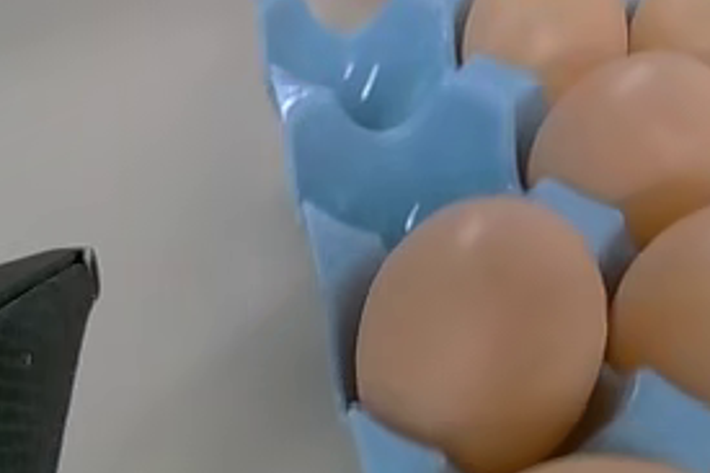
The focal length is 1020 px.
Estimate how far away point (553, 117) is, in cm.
22.8
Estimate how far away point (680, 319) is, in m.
0.186
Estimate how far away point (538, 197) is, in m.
0.213
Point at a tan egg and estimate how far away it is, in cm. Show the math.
Pixel: (646, 135)
Edge pixels: (610, 204), (692, 60)
Size in the image = √((692 - 610)² + (204 - 60)²) = 166 px
True size ≈ 3.7 cm
Depth = focal length · true size / size in the image = 1020 · 3.7 / 166 = 22.7 cm
